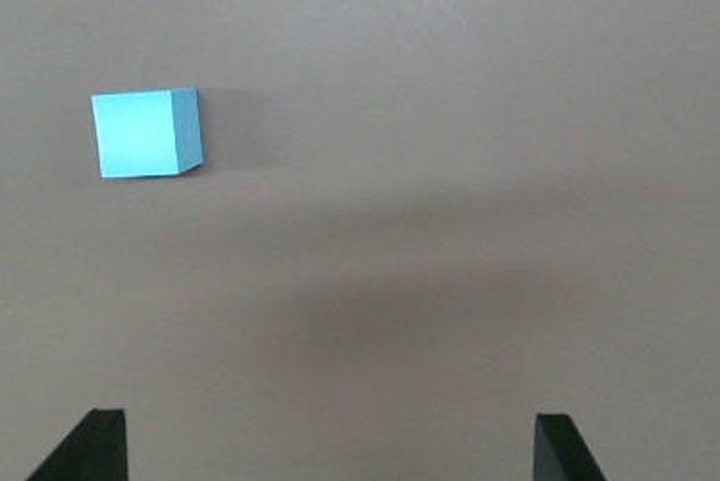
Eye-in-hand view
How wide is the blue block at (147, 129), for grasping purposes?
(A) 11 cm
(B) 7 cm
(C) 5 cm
B
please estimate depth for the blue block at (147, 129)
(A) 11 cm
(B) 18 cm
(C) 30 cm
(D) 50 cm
D
